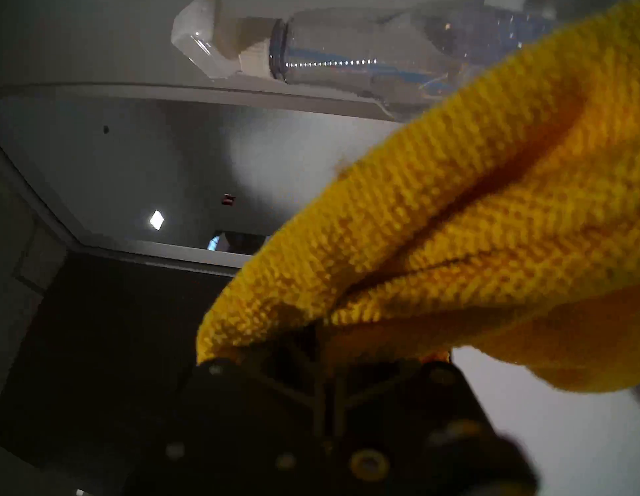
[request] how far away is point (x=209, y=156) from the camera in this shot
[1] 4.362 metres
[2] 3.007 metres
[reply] 2
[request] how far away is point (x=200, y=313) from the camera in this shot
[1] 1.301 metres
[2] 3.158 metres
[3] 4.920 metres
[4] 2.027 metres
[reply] 1
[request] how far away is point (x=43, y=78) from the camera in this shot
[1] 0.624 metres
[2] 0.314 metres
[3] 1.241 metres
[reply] 1
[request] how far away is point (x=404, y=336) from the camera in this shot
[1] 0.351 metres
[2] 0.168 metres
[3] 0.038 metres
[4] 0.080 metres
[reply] 4
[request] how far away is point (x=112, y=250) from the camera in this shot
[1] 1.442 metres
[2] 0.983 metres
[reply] 1
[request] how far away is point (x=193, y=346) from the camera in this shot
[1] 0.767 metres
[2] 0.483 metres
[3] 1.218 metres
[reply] 3
